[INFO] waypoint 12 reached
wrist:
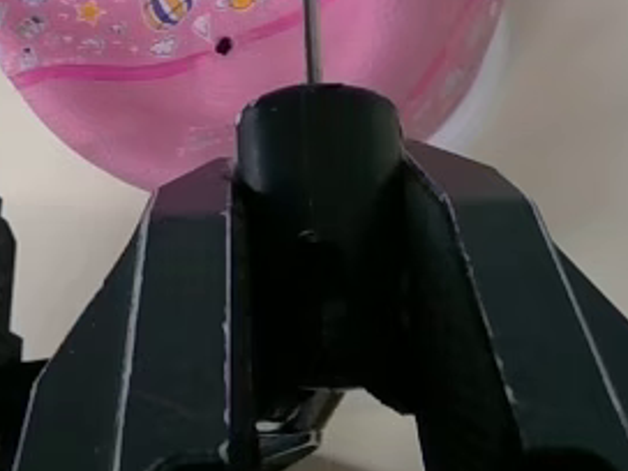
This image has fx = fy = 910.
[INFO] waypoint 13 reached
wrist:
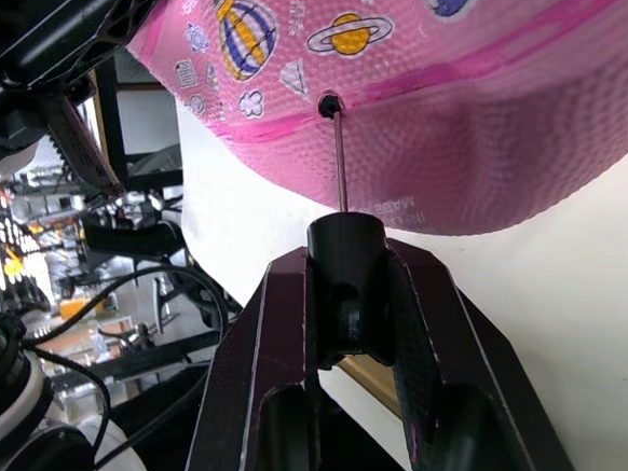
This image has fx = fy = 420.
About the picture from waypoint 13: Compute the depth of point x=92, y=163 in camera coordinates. 5.2 inches
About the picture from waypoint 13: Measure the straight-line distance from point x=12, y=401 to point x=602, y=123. 11.1 inches
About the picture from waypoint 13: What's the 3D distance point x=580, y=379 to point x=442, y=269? 4.3 inches
